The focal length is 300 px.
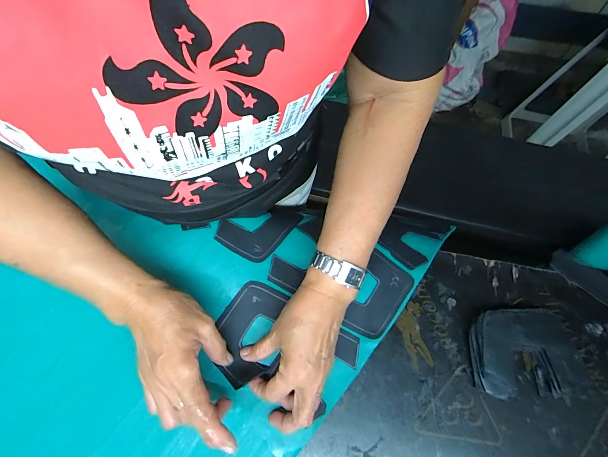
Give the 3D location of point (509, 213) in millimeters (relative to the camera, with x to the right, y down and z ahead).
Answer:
(748, -55, 1076)

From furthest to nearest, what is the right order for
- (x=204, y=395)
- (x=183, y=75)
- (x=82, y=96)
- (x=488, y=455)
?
(x=488, y=455) > (x=204, y=395) > (x=183, y=75) > (x=82, y=96)

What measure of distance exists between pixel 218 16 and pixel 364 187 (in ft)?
0.60

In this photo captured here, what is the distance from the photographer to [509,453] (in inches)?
11.76

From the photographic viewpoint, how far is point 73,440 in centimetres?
31.5

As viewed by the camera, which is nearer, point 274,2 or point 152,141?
point 274,2

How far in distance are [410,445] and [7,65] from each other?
16.41 inches

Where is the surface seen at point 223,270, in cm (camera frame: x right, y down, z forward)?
(-10.0, 5.3, 36.8)

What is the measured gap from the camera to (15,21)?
0.11 meters

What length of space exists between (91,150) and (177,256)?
0.22 metres

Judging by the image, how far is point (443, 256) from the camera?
1.288 feet

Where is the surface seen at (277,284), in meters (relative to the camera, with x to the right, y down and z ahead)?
(-0.032, 0.070, 0.365)

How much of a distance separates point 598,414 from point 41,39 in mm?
526

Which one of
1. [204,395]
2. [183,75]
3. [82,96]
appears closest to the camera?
[82,96]

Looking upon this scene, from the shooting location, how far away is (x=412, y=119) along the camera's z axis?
0.27 m

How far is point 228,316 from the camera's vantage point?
351 mm

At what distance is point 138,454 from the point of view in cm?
30.2

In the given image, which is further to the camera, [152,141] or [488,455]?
[488,455]

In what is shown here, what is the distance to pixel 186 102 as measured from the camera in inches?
6.68

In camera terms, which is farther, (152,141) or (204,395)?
(204,395)

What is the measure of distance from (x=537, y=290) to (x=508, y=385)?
0.12m

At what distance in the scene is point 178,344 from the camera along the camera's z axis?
26.4 cm

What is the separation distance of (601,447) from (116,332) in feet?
1.74
